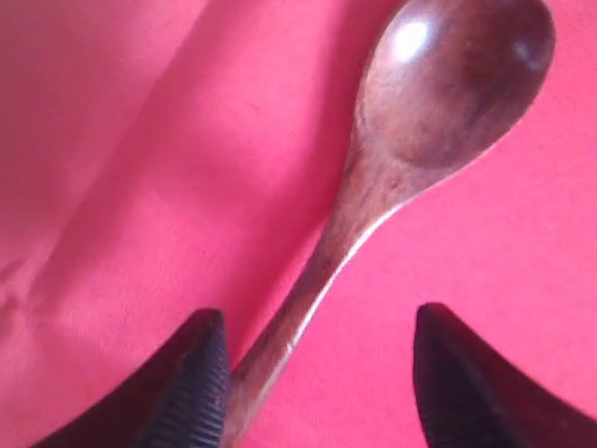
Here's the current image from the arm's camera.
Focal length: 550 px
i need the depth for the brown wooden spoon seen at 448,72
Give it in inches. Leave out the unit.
5.3
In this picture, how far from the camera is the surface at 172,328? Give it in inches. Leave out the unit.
6.1
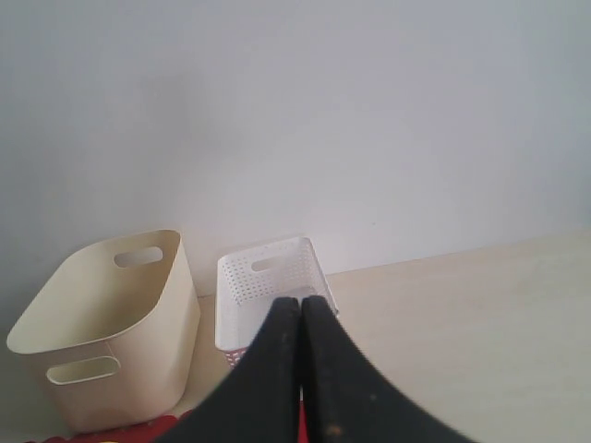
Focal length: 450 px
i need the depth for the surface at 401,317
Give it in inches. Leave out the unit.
24.6
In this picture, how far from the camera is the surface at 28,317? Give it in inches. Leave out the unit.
21.5
